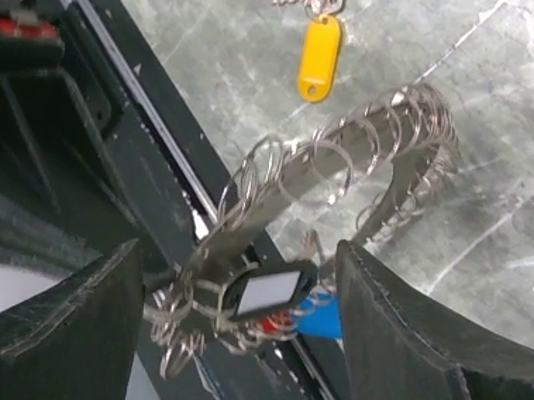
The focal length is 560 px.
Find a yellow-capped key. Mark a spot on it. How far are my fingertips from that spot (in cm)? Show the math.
Where the fingertips would meet: at (237, 253), depth: about 14.9 cm
Yellow-capped key: at (323, 35), depth: about 31.0 cm
Forward = object depth - fingertip depth = 31.0 - 14.9 = 16.1 cm
Right of the fingertips: about 4.2 cm
Down from the fingertips: about -10.2 cm
Straight-line distance = sqrt(forward^2 + right^2 + down^2) = sqrt(16.1^2 + 4.2^2 + (-10.2)^2) = 19.5 cm
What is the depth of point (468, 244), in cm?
26.8
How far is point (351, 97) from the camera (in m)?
0.30
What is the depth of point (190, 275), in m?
0.17
